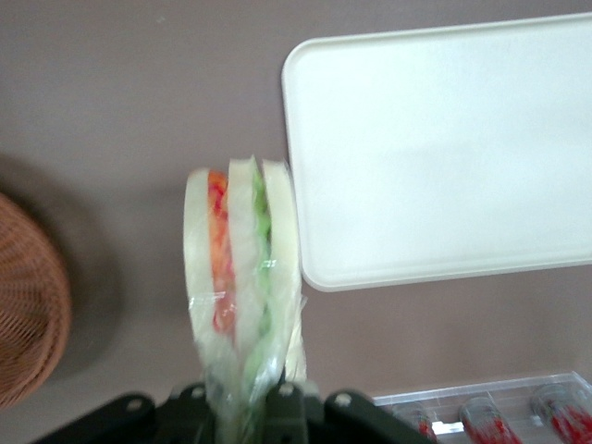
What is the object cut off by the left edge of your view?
It is a round, brown woven basket.
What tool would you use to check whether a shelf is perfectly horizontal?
A spirit level.
Estimate how far from the lens the sandwich located at (243, 305) is. Answer in a sentence.
The depth at the sandwich located at (243, 305) is 12.6 cm.
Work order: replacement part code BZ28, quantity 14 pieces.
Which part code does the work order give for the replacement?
The work order gives the part code BZ28.
What's the camera depth reading for pixel (568, 20)? Answer in a sentence.
From the lens, pixel (568, 20) is about 36.0 cm away.
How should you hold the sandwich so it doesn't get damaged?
I should grip it lightly, so the soft bread isn't crushed and the filling stays inside the wrapper.
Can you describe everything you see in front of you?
I see a plastic-wrapped sandwich at my black gripper, above a greyish-brown surface. A white tray with rounded corners is at the upper right, and part of a brown woven basket is at the left edge. At the lower right there is a clear container holding some items with red in them.
